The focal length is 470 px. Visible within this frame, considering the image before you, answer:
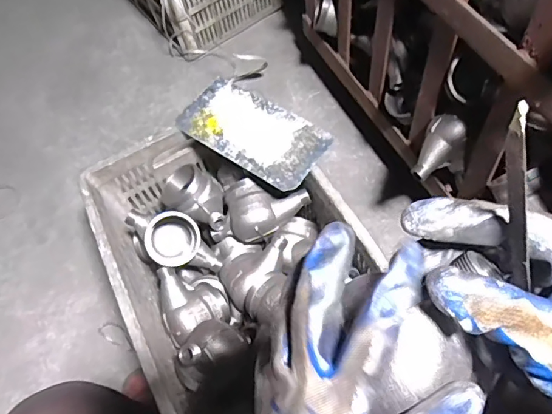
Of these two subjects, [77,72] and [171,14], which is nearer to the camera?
[171,14]

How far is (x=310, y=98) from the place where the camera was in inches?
43.01

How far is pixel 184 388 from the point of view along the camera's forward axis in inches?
24.03

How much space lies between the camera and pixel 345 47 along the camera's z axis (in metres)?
0.91

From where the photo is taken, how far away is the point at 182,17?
42.80 inches

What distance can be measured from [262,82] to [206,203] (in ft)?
1.62

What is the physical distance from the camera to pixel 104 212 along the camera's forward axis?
69.7 centimetres

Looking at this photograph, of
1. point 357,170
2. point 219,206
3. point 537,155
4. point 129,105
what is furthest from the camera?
point 129,105

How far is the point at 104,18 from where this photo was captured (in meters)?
1.31

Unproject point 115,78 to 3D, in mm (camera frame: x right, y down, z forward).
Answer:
(-415, -331, 1203)

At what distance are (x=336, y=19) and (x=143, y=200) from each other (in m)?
0.50

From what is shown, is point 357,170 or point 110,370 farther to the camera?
point 357,170

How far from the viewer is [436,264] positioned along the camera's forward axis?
9.60 inches

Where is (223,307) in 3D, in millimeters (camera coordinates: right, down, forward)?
(-79, 150, 697)

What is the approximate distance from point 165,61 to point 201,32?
127 millimetres

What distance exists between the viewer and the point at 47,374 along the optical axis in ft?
2.75

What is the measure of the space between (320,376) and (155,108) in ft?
3.31

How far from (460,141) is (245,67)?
627mm

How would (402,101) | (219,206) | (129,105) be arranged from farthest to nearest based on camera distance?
(129,105) → (402,101) → (219,206)

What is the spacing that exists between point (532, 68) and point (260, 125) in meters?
0.38

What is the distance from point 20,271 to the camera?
0.92 m

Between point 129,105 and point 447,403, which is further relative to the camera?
point 129,105

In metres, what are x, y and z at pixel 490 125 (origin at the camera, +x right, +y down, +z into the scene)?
(0.274, -0.104, 0.596)
